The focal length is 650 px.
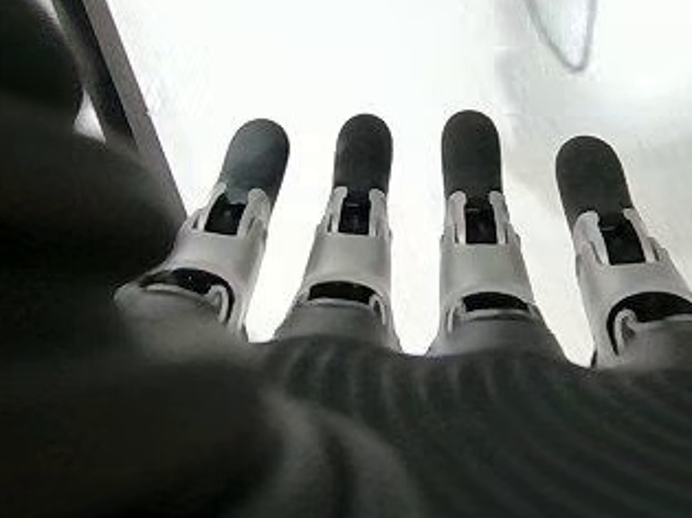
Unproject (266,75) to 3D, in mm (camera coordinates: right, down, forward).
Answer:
(-69, -160, 551)

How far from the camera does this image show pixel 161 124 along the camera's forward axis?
1.876ft

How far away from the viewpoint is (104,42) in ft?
1.802

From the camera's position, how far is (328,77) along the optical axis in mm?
547

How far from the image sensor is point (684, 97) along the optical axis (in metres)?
0.471

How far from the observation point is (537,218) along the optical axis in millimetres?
543

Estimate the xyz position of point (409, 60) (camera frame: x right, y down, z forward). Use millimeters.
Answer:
(55, -170, 536)

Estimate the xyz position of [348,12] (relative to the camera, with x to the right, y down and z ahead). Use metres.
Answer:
(0.002, -0.211, 0.531)

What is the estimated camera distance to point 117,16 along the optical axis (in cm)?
54.7

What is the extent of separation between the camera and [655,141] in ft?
1.611

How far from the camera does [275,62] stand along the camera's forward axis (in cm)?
54.7

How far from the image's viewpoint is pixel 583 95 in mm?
499
